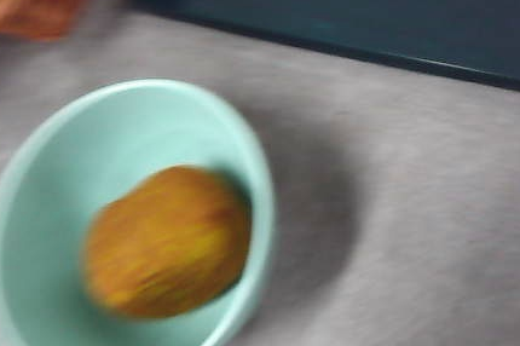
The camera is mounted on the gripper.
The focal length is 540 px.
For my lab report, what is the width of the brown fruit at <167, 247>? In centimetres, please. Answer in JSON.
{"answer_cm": 7.0}
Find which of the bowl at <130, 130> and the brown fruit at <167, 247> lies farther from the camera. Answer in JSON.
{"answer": "bowl"}
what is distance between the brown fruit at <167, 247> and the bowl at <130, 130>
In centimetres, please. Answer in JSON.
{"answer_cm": 6.5}
